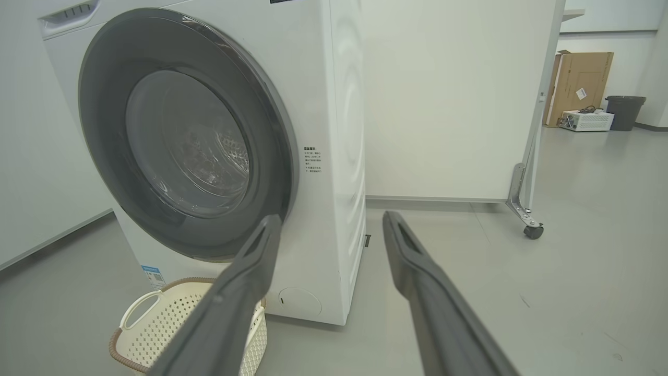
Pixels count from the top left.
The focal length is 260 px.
- Point (344, 33) and the cardboard box at pixel (576, 86): which of them is farther from the lens?
- the cardboard box at pixel (576, 86)
- Which sits closer to the camera, point (97, 55) or point (381, 89), in this frame?
- point (97, 55)
- Is point (89, 36) or is point (426, 91) the farther one from the camera?
- point (426, 91)
- Depth of point (352, 342) from the viewer?
- 24.2 inches
- How far away from the viewer does point (275, 207) sit?
- 18.8 inches
